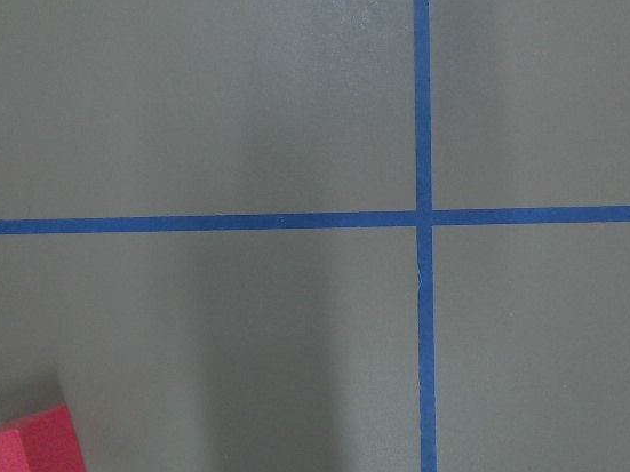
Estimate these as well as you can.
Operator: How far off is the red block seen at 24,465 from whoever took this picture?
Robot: About 31.6 cm.
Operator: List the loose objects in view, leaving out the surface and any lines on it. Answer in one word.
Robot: Block
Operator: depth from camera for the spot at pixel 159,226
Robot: About 36.0 cm.
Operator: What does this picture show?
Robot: A grey surface crossed by two blue lines, with part of a red block in the bottom left corner.
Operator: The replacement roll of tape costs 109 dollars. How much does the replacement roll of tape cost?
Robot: 109 dollars
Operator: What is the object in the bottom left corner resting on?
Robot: On the grey surface
